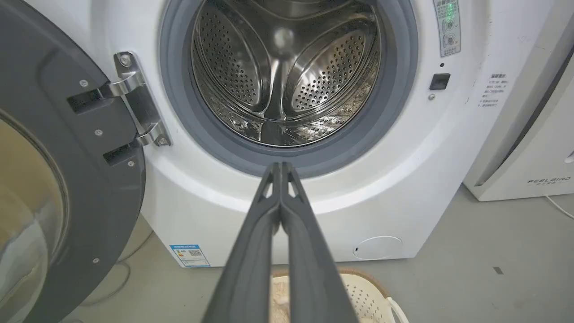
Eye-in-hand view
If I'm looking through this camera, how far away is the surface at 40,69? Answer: 20.2 cm
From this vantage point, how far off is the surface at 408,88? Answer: 30.1 cm
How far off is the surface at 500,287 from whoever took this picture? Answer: 50.6 cm
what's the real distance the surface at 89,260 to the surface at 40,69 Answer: 26.1 cm
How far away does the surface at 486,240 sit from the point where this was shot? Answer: 60.5 cm
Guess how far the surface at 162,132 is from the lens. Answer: 33.9 cm
